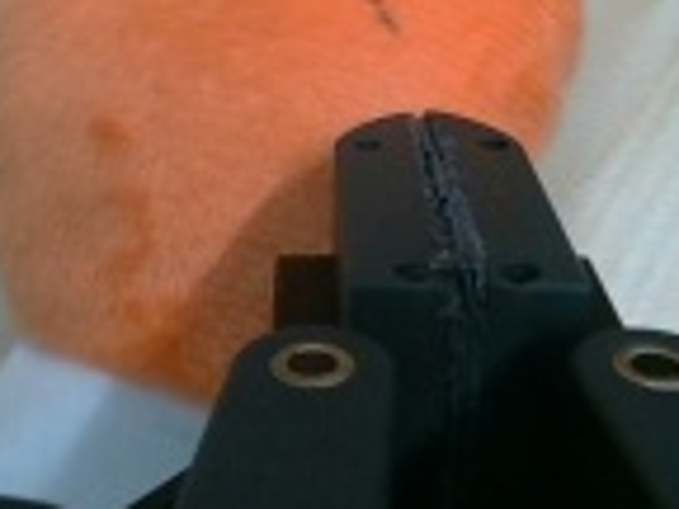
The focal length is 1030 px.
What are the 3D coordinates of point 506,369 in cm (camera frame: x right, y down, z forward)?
(1.3, 0.9, 8.0)

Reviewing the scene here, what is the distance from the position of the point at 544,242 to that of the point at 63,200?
5.8 centimetres

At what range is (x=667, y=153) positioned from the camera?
6.54 inches

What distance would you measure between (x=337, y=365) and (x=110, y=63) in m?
0.064

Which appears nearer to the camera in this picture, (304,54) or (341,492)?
(341,492)

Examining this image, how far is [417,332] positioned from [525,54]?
0.177 ft

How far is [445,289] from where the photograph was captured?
0.260 ft

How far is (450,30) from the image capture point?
0.391 feet

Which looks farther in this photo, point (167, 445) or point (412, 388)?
point (167, 445)

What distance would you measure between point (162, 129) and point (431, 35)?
3.3 centimetres

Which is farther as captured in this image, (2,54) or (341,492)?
(2,54)

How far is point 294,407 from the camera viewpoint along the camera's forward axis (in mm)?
69

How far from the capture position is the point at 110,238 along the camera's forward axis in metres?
0.104

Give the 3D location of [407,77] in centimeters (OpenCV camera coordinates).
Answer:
(0.8, -2.0, 11.2)

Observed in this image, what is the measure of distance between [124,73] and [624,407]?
3.01 inches

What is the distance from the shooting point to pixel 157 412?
0.106 meters

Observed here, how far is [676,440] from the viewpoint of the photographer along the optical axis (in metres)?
0.065

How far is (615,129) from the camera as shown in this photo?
166 millimetres

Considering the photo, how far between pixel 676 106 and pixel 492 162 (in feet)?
0.279

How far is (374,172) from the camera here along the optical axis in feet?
0.310

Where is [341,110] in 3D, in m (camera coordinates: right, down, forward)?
(0.000, -0.015, 0.104)
